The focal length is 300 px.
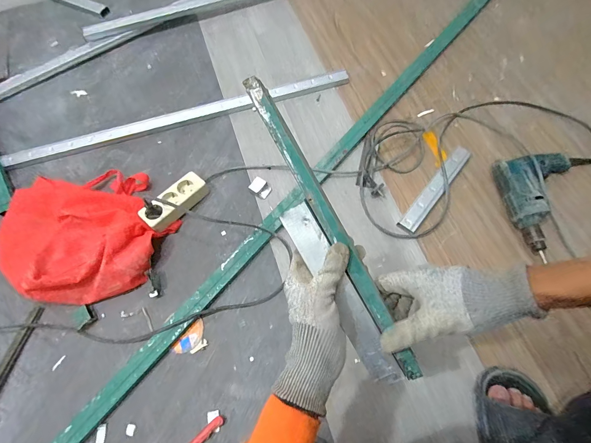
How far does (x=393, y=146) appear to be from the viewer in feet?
2.541

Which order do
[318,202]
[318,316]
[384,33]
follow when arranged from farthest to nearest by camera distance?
[384,33]
[318,202]
[318,316]

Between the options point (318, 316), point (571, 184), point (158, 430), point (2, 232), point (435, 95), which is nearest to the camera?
point (318, 316)

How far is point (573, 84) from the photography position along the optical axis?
0.834 m

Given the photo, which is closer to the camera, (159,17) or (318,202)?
(318,202)

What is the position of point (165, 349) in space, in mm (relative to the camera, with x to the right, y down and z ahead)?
(-251, 247, 585)

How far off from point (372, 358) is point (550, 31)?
113.5 cm

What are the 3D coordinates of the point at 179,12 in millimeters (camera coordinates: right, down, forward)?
(-387, -701, 1016)

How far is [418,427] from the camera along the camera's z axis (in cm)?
53.9

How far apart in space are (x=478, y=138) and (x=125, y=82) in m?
1.002

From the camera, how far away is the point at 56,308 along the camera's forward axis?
64.1 centimetres

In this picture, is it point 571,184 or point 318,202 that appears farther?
point 571,184

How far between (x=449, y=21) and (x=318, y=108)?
52.4 cm

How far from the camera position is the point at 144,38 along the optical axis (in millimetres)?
988

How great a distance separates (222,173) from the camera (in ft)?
2.506

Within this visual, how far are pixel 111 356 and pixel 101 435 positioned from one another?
0.133 meters

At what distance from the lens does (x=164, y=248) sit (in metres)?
0.680

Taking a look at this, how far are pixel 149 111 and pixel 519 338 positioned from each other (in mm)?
1037

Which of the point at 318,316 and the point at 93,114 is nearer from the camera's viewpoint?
the point at 318,316

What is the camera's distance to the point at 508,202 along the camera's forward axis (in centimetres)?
65.2

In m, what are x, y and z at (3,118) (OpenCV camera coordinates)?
(-0.813, -0.287, 0.845)

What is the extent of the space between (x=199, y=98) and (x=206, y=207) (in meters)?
0.356

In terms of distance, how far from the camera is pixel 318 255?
0.352m
